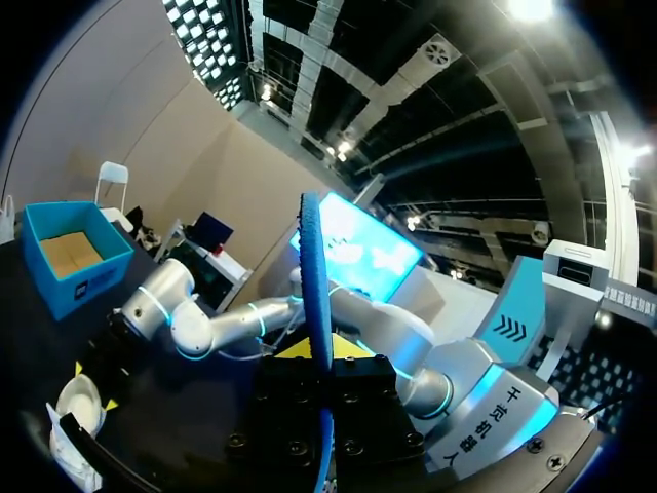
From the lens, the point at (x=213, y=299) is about one hundred sixty-five centimetres away.
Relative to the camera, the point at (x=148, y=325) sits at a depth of thirty centimetres.
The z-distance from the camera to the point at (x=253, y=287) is two hundred nineteen centimetres.
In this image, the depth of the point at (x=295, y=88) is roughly five hundred twenty-five centimetres.
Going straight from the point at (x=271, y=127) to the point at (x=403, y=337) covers eight hundred seventy-one centimetres.
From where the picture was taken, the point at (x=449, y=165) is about four hundred sixty centimetres away.
